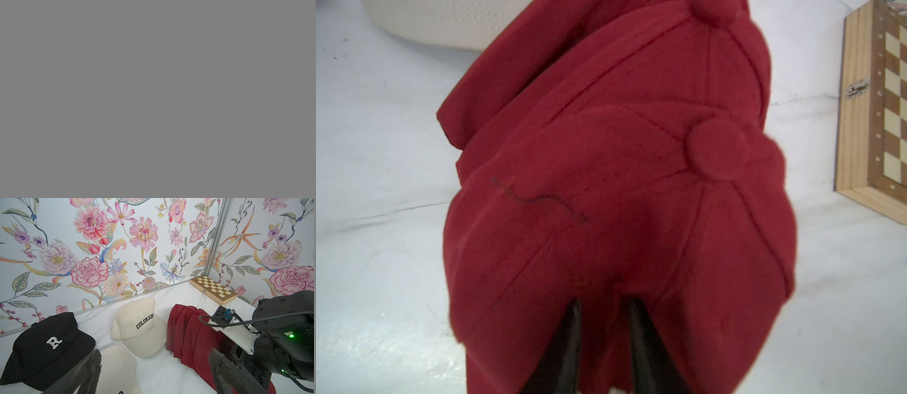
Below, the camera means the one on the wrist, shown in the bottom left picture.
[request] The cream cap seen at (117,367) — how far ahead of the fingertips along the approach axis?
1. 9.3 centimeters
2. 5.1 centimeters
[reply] 1
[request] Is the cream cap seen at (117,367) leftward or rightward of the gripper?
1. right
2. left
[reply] 2
